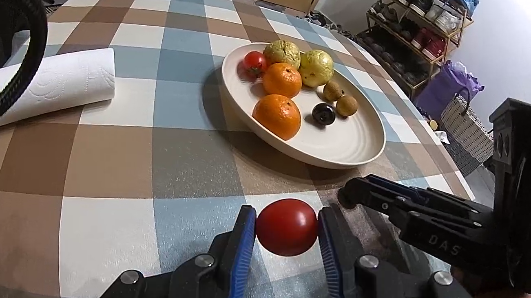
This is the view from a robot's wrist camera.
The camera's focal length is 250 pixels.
Answer down or up: on screen, which way is the fruit plate at [355, 140] from the white roll? Answer: down
Which way must the fruit plate at [355, 140] move to be centred horizontally in the photo, right or left? Answer: left
does moving the fruit plate at [355, 140] to the white roll mean bringing it closer to the camera or farther from the camera? Answer: closer
